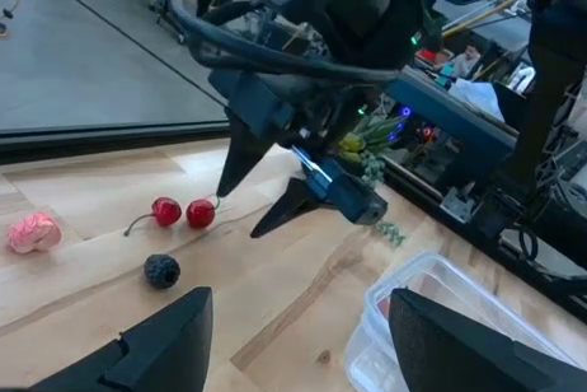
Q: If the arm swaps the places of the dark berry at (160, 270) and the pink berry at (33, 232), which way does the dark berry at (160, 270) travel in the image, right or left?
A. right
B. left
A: B.
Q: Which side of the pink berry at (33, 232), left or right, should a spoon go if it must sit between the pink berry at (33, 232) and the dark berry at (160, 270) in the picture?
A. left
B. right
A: B.
